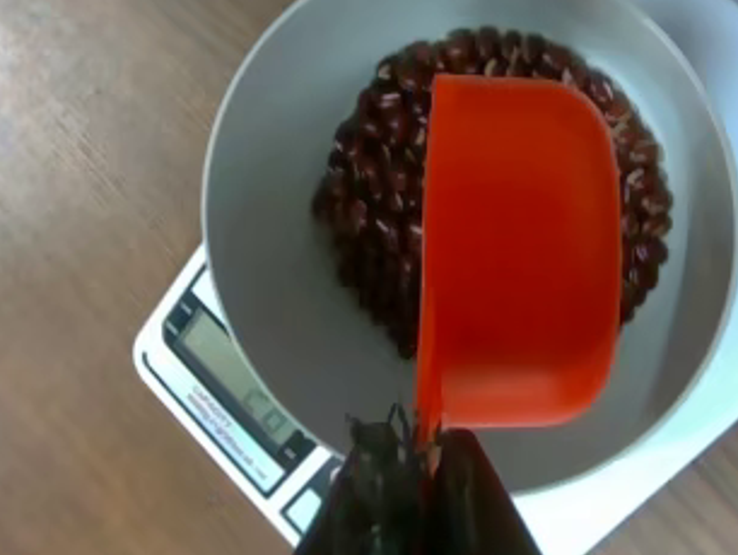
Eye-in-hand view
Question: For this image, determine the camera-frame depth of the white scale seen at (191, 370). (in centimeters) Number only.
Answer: 27.1

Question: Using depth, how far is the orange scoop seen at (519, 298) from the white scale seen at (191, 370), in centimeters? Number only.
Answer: 19.5

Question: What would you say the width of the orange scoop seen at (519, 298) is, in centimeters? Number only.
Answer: 2.9

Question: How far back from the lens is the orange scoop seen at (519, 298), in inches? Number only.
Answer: 4.3

